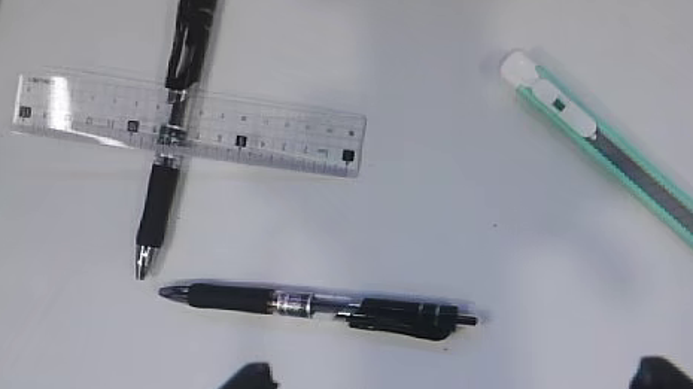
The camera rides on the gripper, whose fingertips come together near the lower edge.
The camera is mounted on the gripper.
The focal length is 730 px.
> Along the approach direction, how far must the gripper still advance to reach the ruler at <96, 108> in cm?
25.2 centimeters
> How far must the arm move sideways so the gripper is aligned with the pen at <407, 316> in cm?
1.5 centimeters left
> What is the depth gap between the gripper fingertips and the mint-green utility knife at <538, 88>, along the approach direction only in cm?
21.3 centimeters
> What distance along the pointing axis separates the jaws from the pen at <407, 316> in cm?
17.6 centimeters
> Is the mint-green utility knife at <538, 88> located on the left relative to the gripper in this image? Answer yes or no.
no
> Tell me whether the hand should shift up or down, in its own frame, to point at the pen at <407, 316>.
down
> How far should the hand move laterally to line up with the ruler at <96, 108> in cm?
16.5 centimeters left
